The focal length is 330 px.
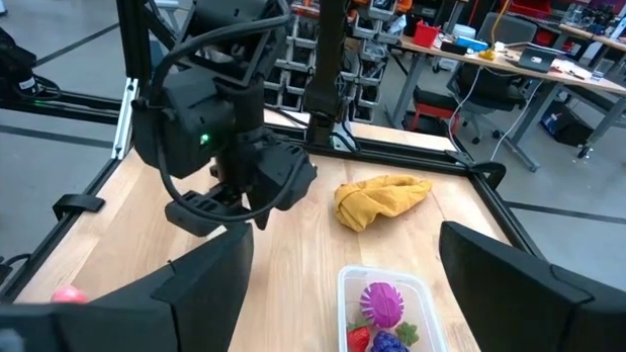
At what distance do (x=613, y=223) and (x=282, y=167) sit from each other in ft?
9.68

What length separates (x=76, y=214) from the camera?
46.5 cm

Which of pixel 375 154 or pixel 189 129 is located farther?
pixel 375 154

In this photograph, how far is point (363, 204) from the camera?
0.53 metres

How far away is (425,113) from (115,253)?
2.58 m

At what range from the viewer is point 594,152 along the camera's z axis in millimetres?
3304

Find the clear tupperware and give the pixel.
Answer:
(353,291)

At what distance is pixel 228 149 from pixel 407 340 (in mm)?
301

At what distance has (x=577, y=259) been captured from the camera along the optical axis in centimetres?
191.9

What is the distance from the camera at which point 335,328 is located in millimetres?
407

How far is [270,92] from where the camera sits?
222.2 centimetres

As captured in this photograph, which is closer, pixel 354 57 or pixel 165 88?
pixel 165 88

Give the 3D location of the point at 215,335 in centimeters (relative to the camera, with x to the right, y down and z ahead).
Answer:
(-2.3, 3.8, 7.7)

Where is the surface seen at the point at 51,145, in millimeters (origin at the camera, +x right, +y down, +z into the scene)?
(-1445, -170, 1794)

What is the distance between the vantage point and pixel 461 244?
91 mm

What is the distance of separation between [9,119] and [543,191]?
357.7 centimetres

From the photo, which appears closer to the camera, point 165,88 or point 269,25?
point 165,88

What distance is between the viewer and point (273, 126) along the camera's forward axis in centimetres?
73.3
